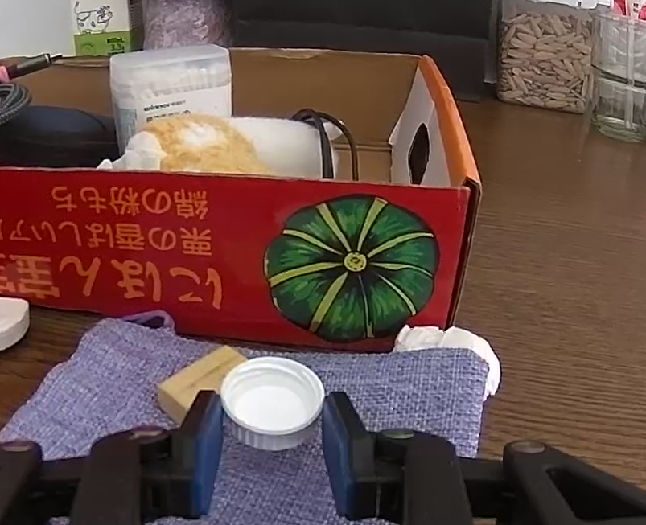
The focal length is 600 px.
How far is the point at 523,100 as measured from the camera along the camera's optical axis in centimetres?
57.0

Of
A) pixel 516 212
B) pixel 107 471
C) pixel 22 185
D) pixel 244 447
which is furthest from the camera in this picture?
pixel 516 212

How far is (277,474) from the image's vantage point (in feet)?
0.567

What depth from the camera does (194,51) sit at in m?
0.326

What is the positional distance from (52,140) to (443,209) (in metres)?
0.203

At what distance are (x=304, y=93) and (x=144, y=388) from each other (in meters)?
0.267

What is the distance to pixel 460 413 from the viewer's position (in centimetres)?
17.3

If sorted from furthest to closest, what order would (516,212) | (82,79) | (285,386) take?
(82,79), (516,212), (285,386)

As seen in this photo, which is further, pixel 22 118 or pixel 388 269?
pixel 22 118

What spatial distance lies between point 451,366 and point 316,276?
5.8 centimetres

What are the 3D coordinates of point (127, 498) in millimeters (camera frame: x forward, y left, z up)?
(72, 25, -31)

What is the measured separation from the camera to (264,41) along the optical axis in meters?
0.592

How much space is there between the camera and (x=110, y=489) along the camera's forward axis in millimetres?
74

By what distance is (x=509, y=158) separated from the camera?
0.433 m

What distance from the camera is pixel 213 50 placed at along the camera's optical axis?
32.5 centimetres

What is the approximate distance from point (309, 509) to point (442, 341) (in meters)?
0.076

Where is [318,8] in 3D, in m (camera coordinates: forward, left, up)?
(0.566, 0.001, 0.256)

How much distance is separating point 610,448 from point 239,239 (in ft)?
0.497

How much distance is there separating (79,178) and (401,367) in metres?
0.128

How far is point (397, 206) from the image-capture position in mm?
194

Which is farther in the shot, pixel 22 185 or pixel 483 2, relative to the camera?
pixel 483 2

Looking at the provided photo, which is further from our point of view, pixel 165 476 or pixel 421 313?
pixel 421 313

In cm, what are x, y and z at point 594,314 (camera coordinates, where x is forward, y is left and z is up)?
(25.9, -12.7, -2.4)
